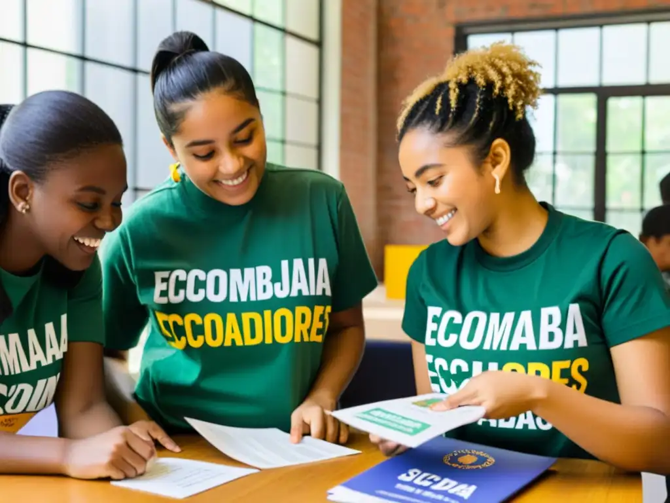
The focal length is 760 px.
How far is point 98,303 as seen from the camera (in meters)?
1.34

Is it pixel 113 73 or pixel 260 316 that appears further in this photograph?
pixel 113 73

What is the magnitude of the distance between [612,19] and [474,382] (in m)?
5.32

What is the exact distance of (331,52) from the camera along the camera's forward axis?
5852 mm

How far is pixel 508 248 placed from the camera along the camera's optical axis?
1336 mm

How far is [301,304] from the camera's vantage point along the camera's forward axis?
1432 mm

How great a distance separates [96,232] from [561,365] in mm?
776

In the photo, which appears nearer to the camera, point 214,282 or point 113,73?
point 214,282

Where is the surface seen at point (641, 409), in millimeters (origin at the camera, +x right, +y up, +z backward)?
(460, -236, -1138)

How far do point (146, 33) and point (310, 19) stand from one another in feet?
6.68

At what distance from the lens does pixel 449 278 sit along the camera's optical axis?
4.53 feet

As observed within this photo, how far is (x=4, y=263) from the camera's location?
3.92 ft

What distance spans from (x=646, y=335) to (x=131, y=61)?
327cm

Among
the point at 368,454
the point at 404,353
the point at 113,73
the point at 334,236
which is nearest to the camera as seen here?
the point at 368,454

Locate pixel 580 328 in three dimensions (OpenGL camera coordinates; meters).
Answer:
(0.40, -0.13, -1.24)

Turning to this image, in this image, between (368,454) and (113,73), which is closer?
(368,454)

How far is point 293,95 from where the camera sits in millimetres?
5562

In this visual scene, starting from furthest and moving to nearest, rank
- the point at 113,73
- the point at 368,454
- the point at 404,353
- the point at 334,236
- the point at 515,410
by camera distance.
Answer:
the point at 113,73 → the point at 404,353 → the point at 334,236 → the point at 368,454 → the point at 515,410

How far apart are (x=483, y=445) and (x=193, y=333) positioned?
561mm

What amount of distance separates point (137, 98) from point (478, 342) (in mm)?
3052

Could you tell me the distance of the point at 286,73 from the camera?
5.47 meters

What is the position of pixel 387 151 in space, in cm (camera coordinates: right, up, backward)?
(43, 83, -632)

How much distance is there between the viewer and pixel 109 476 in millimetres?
1107
